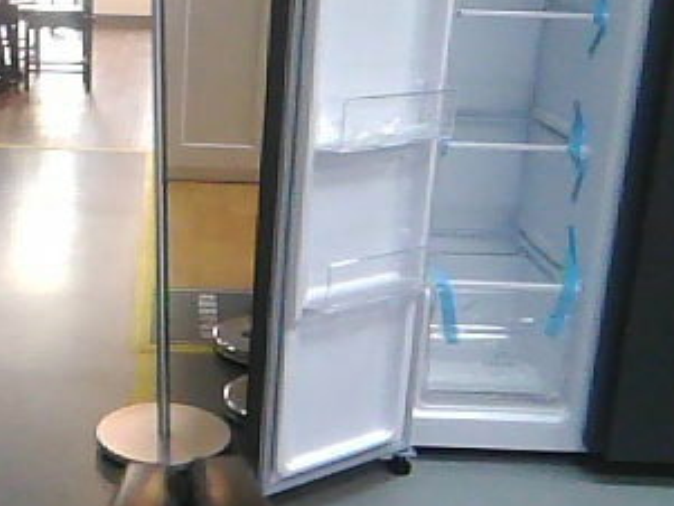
How far is the point at (59, 484) from where the picture was taken? Reply in plain English. Answer: Depth: 1.98 m.
Which is nearer to us in this shot, the point at (663, 426) or the point at (274, 184)? Reply in plain English. Answer: Pretty sure it's the point at (274, 184).
How far apart, point to point, are the point at (603, 493) and the point at (422, 390)? Reply in plain English. Answer: About 0.38 m apart.
